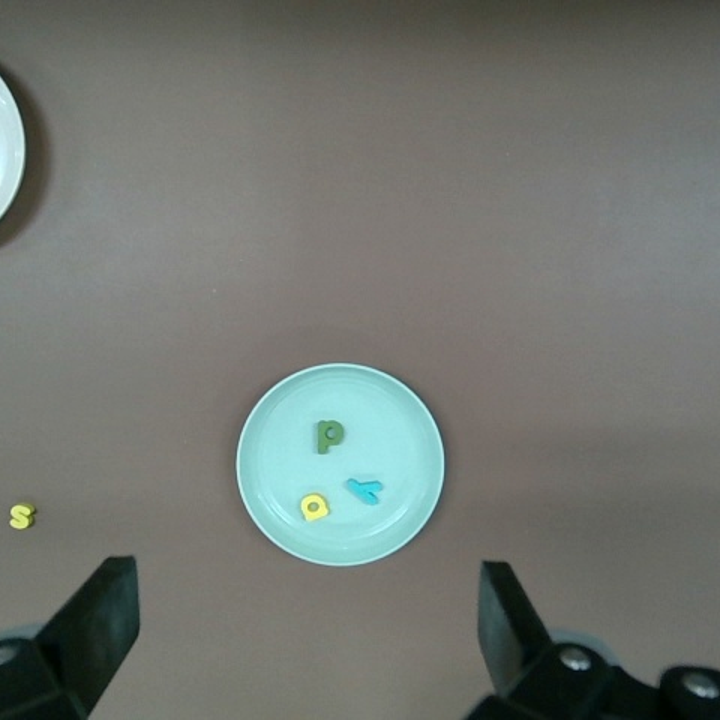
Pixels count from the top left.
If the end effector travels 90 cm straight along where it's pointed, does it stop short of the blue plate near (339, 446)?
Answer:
no
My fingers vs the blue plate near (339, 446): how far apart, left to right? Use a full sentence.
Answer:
The horizontal offset in the image from the tool tip to the blue plate near (339, 446) is 0.3 cm to the right.
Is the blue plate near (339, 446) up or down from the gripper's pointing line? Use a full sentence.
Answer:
To aim directly at the blue plate near (339, 446), the end effector must shift, in its own frame, down.
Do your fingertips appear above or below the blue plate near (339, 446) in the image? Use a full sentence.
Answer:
In the image, the fingertips are below the blue plate near (339, 446).
